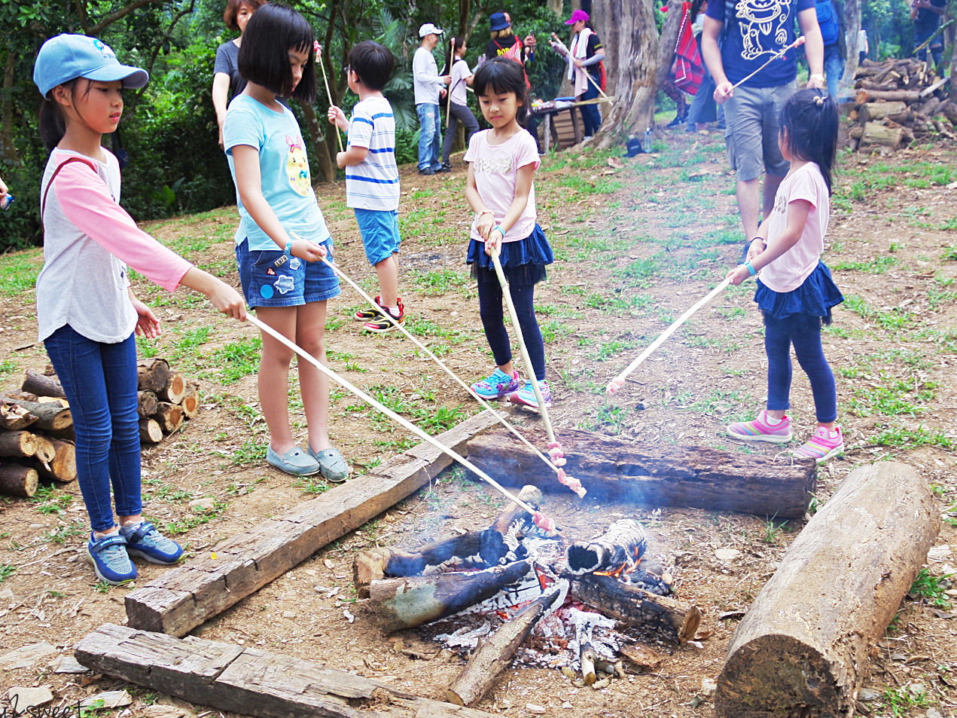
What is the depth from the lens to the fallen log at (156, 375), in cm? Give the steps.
Opposite edges: (154, 357), (154, 392)
Physical size across the line of sight ≈ 20.5 cm
Size in the image = 392 - 357 = 35 px
Focal length ≈ 780 px
Depth = focal length · physical size / size in the image = 780 · 20.5 / 35 = 456.9 cm
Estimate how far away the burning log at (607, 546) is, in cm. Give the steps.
Opposite edges: (570, 569), (644, 531)
Physical size across the line of sight ≈ 31.9 cm
Size in the image = √((644 - 570)² + (569 - 531)²) = 83 px
Depth = focal length · physical size / size in the image = 780 · 31.9 / 83 = 299.8 cm
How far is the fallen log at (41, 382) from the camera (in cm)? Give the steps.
Opposite edges: (23, 381), (65, 396)
Physical size across the line of sight ≈ 25.6 cm
Size in the image = √((65 - 23)² + (396 - 381)²) = 45 px
Depth = focal length · physical size / size in the image = 780 · 25.6 / 45 = 443.7 cm
